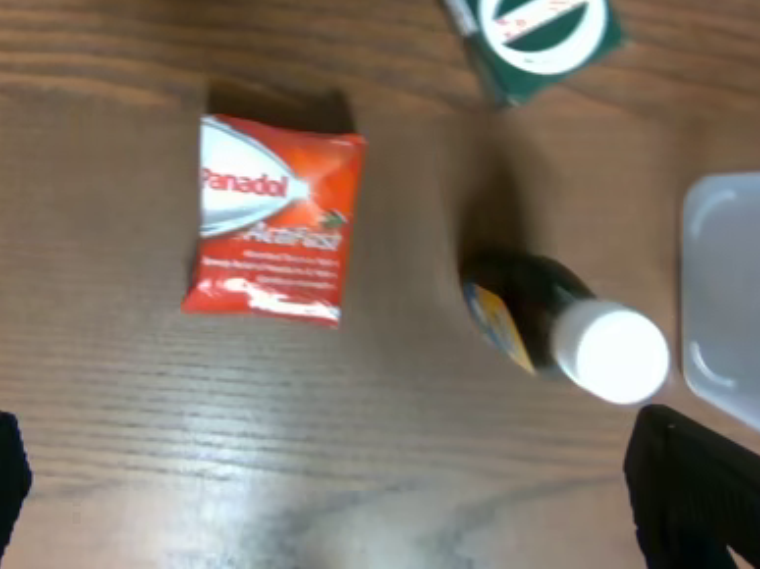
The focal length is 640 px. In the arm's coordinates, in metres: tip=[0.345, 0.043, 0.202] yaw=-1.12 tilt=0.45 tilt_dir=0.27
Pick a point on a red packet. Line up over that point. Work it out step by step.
Red packet: at (277, 173)
Spot straight below the gripper: (273, 291)
Error right in the image ≈ 0.001 m
Error up in the image ≈ 0.050 m
Image right, in the arm's axes = (cos(yaw), sin(yaw)) = (cos(-1.12), sin(-1.12)) = (0.436, -0.900)
Image up, in the arm's axes = (-sin(yaw), cos(yaw)) = (0.900, 0.436)
Move = error right × image right + error up × image up = 0.001 × (0.436, -0.900) + 0.050 × (0.900, 0.436) = (0.045, 0.021) m
Target = tip + move = (0.345, 0.043) + (0.045, 0.021) = (0.390, 0.064) m
Distance to move = √(0.045² + 0.021²) = 0.050 m
Lined up before moving (within 0.02 m)? 0.050 ≥ 0.02, so no
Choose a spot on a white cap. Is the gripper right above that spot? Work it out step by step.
White cap: at (609, 346)
Spot straight below the gripper: (273, 291)
Error right in the image ≈ 0.107 m
Error up in the image ≈ -0.010 m
Image right, in the arm's axes = (cos(yaw), sin(yaw)) = (cos(-1.12), sin(-1.12)) = (0.436, -0.900)
Image up, in the arm's axes = (-sin(yaw), cos(yaw)) = (0.900, 0.436)
Move = error right × image right + error up × image up = 0.107 × (0.436, -0.900) + (-0.010) × (0.900, 0.436) = (0.038, -0.101) m
Target = tip + move = (0.345, 0.043) + (0.038, -0.101) = (0.383, -0.058) m
Distance to move = √(0.038² + (-0.101)²) = 0.108 m
Lined up (within 0.02 m)? 0.108 ≥ 0.02, so no
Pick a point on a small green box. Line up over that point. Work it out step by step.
Small green box: at (527, 2)
Spot straight below the gripper: (273, 291)
Error right in the image ≈ 0.114 m
Error up in the image ≈ 0.129 m
Image right, in the arm's axes = (cos(yaw), sin(yaw)) = (cos(-1.12), sin(-1.12)) = (0.436, -0.900)
Image up, in the arm's axes = (-sin(yaw), cos(yaw)) = (0.900, 0.436)
Move = error right × image right + error up × image up = 0.114 × (0.436, -0.900) + 0.129 × (0.900, 0.436) = (0.166, -0.046) m
Target = tip + move = (0.345, 0.043) + (0.166, -0.046) = (0.511, -0.003) m
Distance to move = √(0.166² + (-0.046)²) = 0.172 m
Lined up before moving (within 0.02 m)? 0.172 ≥ 0.02, so no
